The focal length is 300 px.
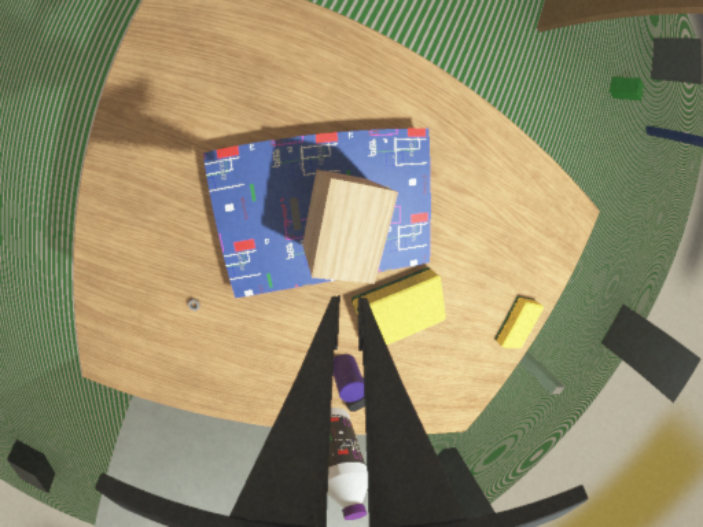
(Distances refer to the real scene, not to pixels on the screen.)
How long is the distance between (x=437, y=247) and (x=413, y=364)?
186 mm

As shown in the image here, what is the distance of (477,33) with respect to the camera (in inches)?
35.84

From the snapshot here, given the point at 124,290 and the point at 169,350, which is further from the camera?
the point at 169,350

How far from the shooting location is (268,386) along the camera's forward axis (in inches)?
14.95

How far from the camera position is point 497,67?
0.989m

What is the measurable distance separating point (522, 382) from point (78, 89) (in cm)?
307.0

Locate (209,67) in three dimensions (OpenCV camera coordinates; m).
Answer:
(-0.135, -0.186, 0.221)

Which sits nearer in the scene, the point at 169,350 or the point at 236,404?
the point at 169,350

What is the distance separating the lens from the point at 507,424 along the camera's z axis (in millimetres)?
2196

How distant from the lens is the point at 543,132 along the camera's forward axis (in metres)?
1.159

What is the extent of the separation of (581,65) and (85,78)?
7.589 ft

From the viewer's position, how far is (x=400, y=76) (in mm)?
268

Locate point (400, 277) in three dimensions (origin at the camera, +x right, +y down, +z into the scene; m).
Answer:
(0.059, 0.018, 0.362)

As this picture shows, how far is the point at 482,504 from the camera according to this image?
1.521 metres

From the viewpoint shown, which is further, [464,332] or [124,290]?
[464,332]

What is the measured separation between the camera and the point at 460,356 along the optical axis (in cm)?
45.2

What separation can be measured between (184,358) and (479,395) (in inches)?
20.78
